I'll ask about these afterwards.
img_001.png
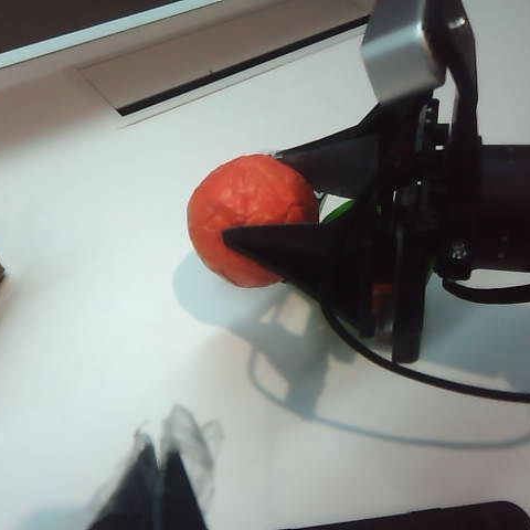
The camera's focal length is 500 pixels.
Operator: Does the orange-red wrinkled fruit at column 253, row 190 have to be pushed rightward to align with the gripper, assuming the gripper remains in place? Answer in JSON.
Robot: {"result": false}
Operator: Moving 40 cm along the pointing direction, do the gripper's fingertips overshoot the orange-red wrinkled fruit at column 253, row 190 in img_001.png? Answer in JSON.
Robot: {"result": true}
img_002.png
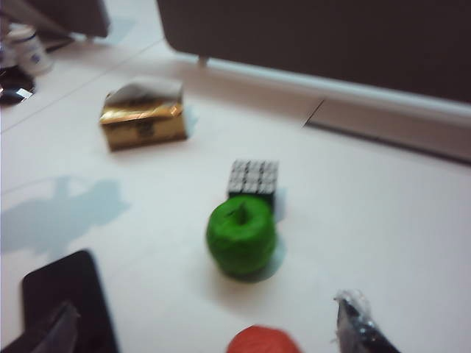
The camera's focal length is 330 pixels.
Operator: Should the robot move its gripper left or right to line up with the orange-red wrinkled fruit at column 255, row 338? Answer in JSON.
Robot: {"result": "right"}
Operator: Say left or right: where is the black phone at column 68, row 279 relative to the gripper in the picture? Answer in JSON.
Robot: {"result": "left"}
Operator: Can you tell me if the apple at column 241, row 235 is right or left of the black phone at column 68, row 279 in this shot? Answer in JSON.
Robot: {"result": "right"}
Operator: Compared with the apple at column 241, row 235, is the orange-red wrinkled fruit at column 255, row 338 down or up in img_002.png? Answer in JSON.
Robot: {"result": "down"}
